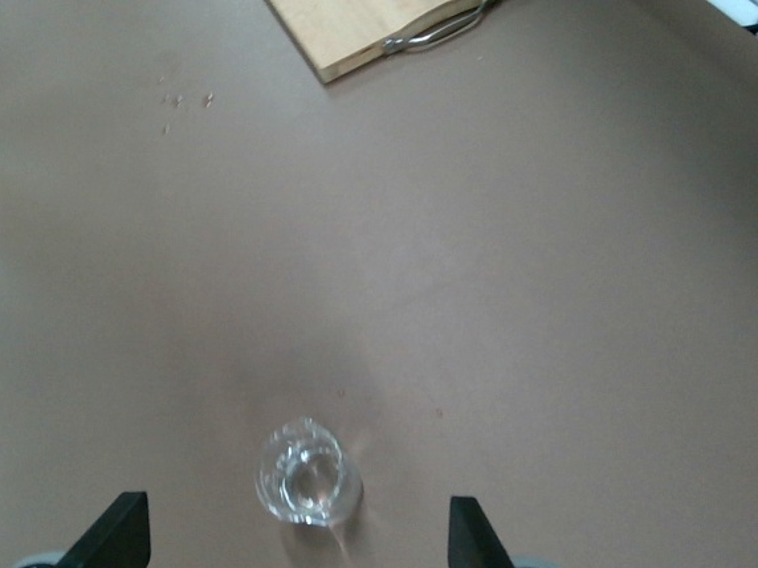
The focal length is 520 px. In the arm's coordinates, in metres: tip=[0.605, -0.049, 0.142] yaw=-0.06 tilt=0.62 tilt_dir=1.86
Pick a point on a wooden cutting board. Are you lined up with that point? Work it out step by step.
Wooden cutting board: pixel (341, 33)
Where the gripper would land if lowered straight down: (378, 534)
Error right in the image ≈ -0.012 m
Error up in the image ≈ 0.425 m
Image right, in the arm's axes = (cos(yaw), sin(yaw)) = (cos(-0.06), sin(-0.06)) = (0.998, -0.060)
Image up, in the arm's axes = (-sin(yaw), cos(yaw)) = (0.060, 0.998)
Move = error right × image right + error up × image up = -0.012 × (0.998, -0.060) + 0.425 × (0.060, 0.998) = (0.014, 0.425) m
Target = tip + move = (0.605, -0.049) + (0.014, 0.425) = (0.619, 0.376) m
Length of the move = √(0.014² + 0.425²) = 0.425 m
Lined up (within 0.02 m)? 0.425 ≥ 0.02, so no
